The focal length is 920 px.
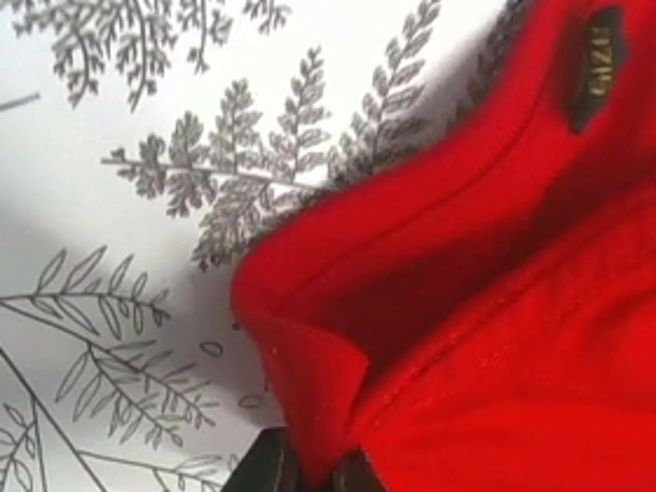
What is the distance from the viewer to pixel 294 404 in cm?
14.2

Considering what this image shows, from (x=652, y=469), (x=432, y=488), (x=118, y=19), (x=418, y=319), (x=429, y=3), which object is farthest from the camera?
(x=652, y=469)

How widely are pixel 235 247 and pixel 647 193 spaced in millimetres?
81

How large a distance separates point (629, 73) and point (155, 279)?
0.088 metres

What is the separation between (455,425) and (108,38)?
0.101 metres

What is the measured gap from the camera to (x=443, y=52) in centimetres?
14.6

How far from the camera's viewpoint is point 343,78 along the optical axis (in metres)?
0.139

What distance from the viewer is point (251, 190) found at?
14.1 centimetres

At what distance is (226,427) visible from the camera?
16.6 cm

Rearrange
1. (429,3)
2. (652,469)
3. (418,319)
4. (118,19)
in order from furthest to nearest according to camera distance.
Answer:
1. (652,469)
2. (418,319)
3. (429,3)
4. (118,19)

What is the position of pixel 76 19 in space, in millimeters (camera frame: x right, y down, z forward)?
(-31, -27, 115)

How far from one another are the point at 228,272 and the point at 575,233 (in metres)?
0.066

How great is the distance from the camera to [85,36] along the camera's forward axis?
117mm

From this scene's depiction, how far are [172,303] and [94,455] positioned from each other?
1.25 inches

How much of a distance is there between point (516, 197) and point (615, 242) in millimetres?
24

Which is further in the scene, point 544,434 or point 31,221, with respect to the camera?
point 544,434

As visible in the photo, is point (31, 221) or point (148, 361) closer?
point (31, 221)

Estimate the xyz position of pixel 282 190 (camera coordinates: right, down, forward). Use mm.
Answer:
(-7, -8, 144)

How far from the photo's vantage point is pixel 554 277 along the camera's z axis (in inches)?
6.68

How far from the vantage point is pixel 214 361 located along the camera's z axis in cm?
15.6

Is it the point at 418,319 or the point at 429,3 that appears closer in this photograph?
the point at 429,3

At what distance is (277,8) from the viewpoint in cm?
12.8

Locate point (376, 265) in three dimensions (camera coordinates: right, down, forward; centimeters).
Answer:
(0.8, 0.4, 15.7)
